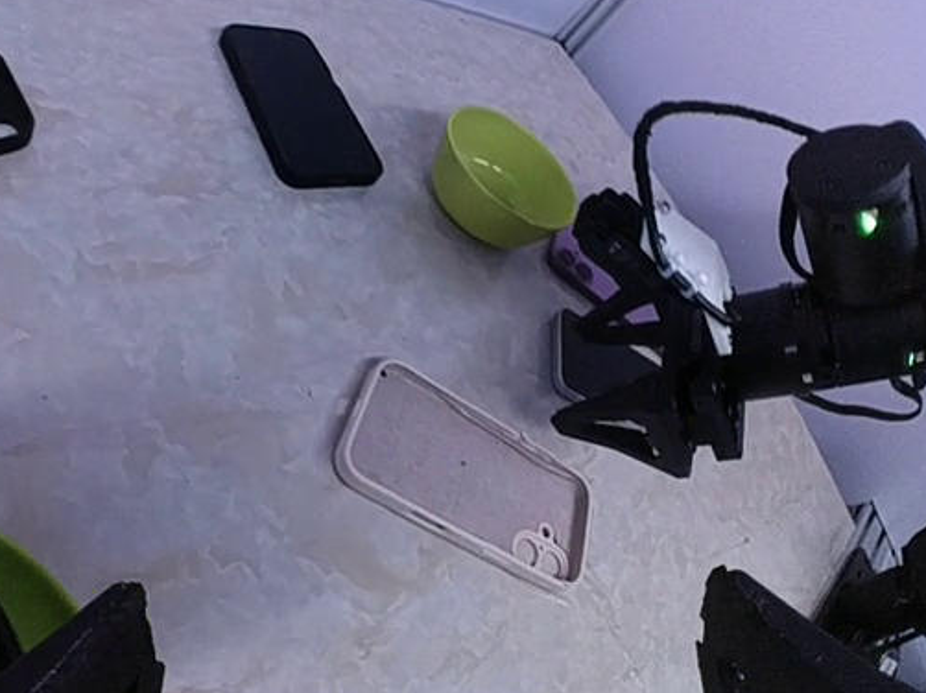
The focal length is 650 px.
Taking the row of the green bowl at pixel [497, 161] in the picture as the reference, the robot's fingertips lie below it.
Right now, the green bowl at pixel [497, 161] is 424 millimeters from the gripper tips.
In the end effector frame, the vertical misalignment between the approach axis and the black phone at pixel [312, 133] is 4 millimeters up.
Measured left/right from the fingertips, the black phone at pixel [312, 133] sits 68 millimeters to the left.
